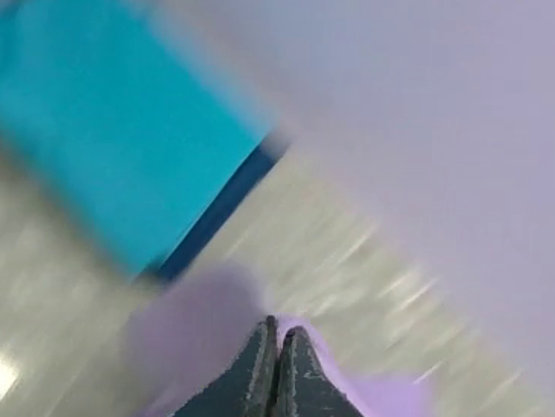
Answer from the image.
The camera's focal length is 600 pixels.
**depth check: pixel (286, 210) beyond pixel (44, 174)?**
yes

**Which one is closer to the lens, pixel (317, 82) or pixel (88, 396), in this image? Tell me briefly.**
Closer: pixel (88, 396)

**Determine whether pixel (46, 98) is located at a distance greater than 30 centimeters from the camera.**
yes

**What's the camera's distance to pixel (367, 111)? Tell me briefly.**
Maybe 59.0 centimeters.

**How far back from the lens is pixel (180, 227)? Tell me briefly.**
52.7 centimeters from the camera.

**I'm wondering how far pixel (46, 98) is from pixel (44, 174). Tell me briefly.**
Somewhere around 6.0 centimeters.

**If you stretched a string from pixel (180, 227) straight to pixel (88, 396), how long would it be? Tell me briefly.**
The distance is about 16.2 centimeters.

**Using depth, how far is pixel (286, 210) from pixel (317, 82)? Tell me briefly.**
Looks like 13.9 centimeters.

